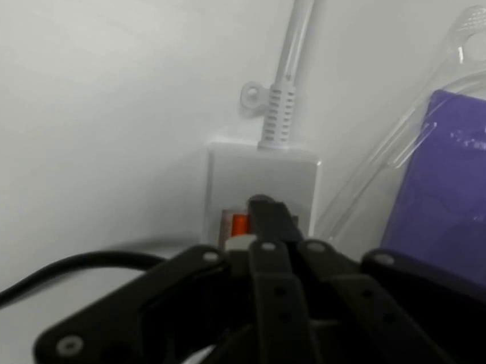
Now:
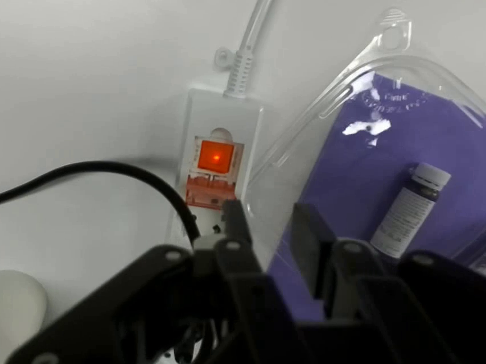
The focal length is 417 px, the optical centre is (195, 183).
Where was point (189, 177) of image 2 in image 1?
hidden
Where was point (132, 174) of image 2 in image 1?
[136, 266]
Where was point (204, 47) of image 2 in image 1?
[222, 88]
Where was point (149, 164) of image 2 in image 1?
[158, 247]
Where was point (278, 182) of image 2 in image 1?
hidden
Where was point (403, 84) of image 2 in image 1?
out of view
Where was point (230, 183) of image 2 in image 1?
hidden
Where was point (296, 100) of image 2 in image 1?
[357, 146]
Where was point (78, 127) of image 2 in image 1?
[64, 209]
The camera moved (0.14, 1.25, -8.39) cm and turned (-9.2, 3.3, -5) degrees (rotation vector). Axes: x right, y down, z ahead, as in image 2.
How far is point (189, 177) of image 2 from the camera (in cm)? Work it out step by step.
Same point in image 1: hidden, so can't triangulate
Depth by eye ≈ 28.7 cm
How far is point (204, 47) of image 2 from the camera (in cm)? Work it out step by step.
Same point in image 1: (222, 88)
Lens distortion: small
Without the rotation = (222, 88) rotated by (9.2, -3.3, 5) degrees = (210, 17)
Parallax in y = 17 - 47 = -30 px
Pixels from centre = 17 - 183 = -166 px
Depth = (focal length * move down - pixels from centre * move ahead) / parallax = (417 * 1.25 - (-166) * (-8.39)) / (-30) = (521.25 - 1392.74) / (-30) = -871.49 / (-30) = 29.0 cm
